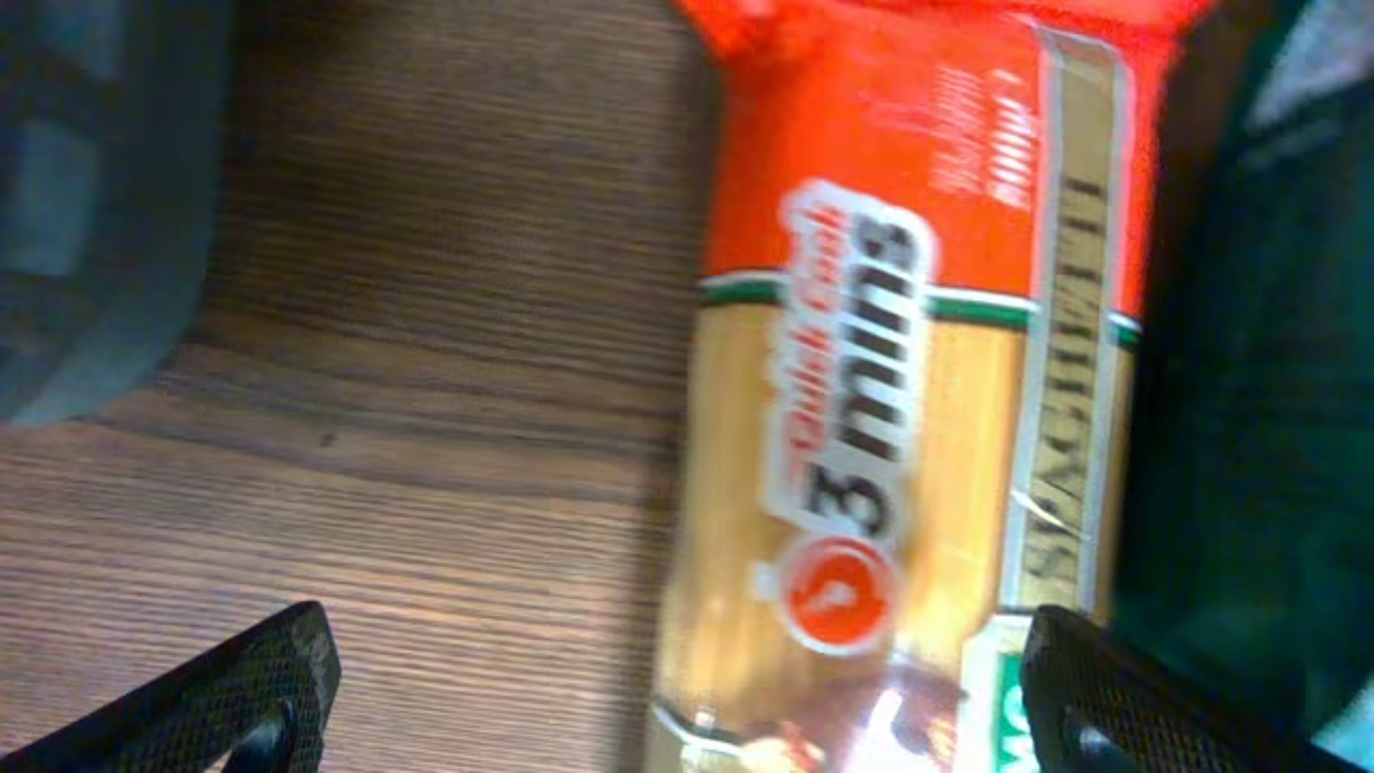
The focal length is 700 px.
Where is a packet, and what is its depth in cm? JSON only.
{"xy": [917, 329], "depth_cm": 11.4}
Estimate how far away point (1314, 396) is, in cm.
10.0
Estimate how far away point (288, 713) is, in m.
0.08
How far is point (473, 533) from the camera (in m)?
0.14
